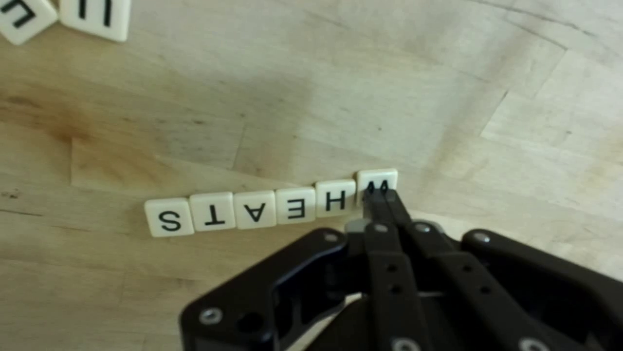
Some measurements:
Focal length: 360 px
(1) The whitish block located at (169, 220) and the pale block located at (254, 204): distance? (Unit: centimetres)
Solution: Close to 3.8 centimetres.
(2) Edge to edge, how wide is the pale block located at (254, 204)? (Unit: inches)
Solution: Around 0.7 inches, I'd say.
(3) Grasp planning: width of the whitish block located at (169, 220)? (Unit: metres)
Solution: Approximately 0.019 metres.
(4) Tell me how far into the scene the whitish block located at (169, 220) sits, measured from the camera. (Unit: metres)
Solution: 0.159 metres from the camera.
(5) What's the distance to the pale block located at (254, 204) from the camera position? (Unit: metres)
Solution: The pale block located at (254, 204) sits about 0.162 metres away.
